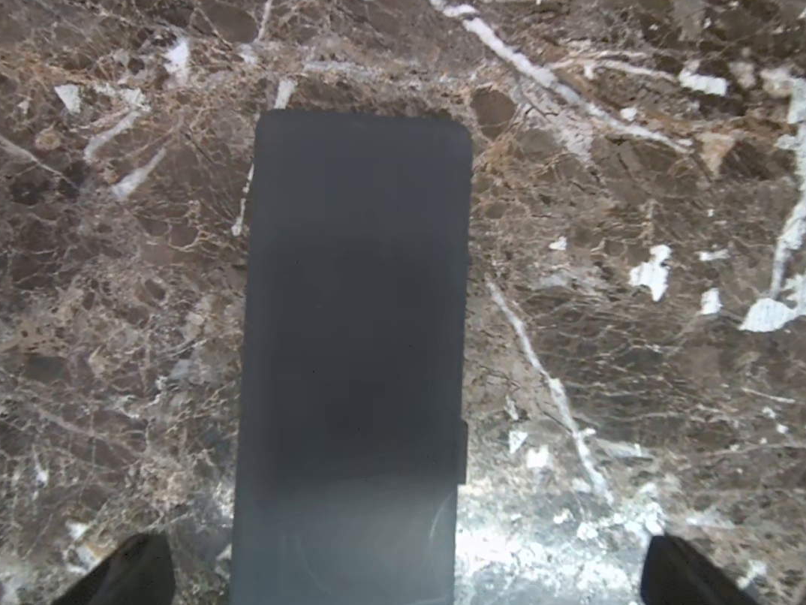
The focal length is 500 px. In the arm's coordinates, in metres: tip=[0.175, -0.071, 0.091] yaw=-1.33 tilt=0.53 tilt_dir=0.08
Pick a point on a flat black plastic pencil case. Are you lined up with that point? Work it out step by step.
Flat black plastic pencil case: at (355, 309)
Spot straight below the gripper: (387, 467)
Error right in the image ≈ -0.010 m
Error up in the image ≈ 0.045 m
Image right, in the arm's axes = (cos(yaw), sin(yaw)) = (cos(-1.33), sin(-1.33)) = (0.238, -0.971)
Image up, in the arm's axes = (-sin(yaw), cos(yaw)) = (0.971, 0.238)
Move = error right * image right + error up * image up = -0.010 * (0.238, -0.971) + 0.045 * (0.971, 0.238) = (0.041, 0.020) m
Goal = tip + move = (0.175, -0.071) + (0.041, 0.020) = (0.216, -0.051) m
Length of the move = sqrt(0.041^2 + 0.020^2) = 0.046 m
Lined up (within 0.02 m)? 0.046 >= 0.02, so no
